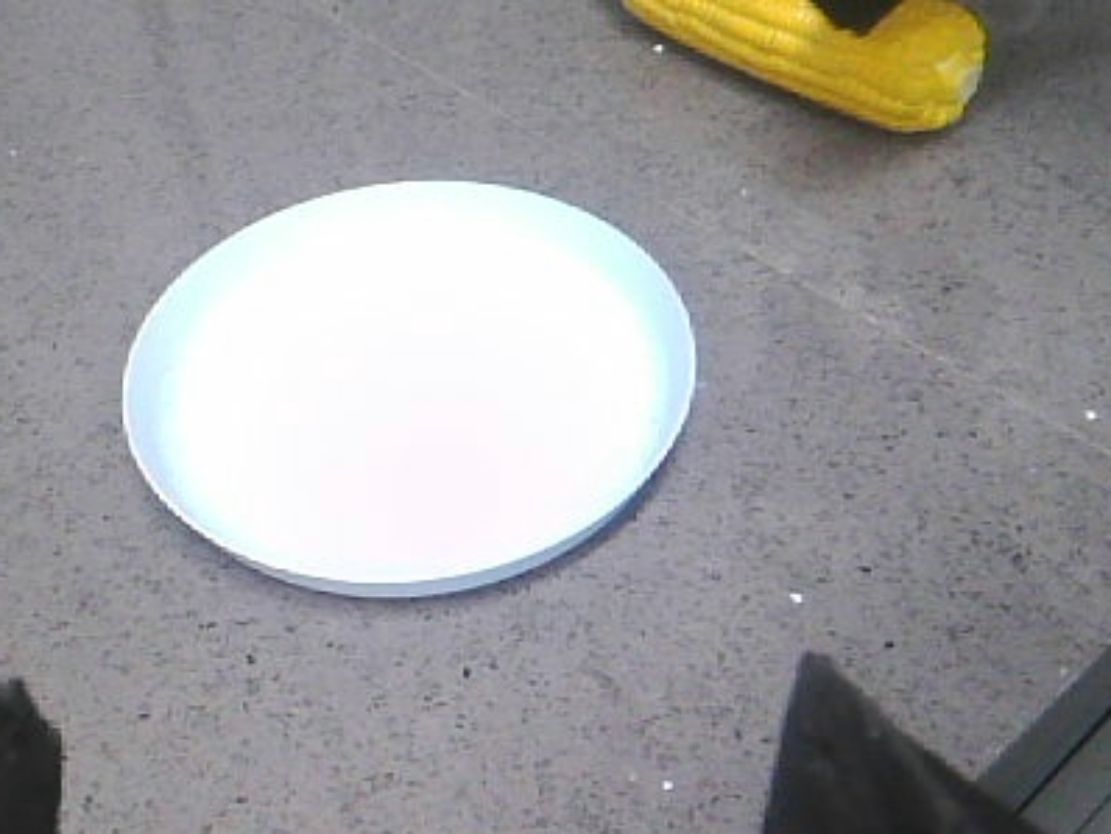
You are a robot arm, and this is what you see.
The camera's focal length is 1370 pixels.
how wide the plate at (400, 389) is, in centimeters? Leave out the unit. 18.0
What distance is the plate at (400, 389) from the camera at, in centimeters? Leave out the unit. 45.2
